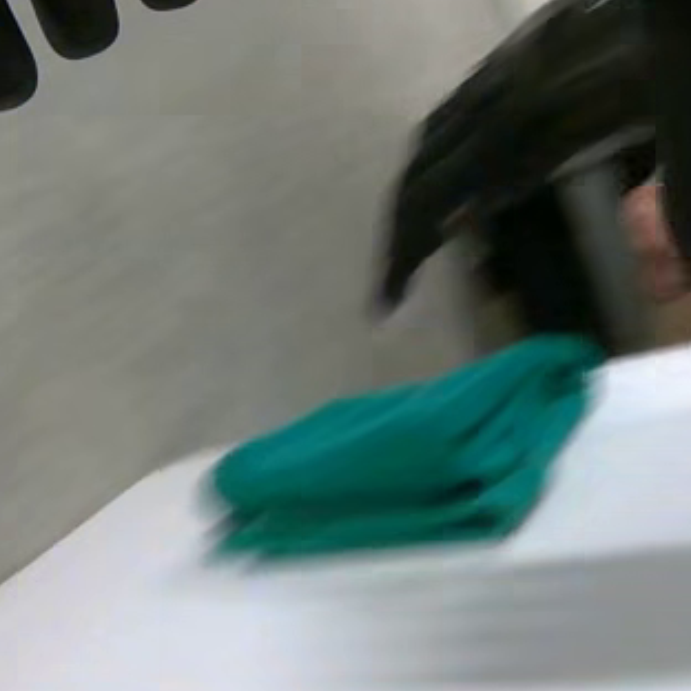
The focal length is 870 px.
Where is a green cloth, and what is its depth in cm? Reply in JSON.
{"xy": [441, 459], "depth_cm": 46.1}
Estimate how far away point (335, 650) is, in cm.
40.0
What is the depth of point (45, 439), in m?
0.772
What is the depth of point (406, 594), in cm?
42.5
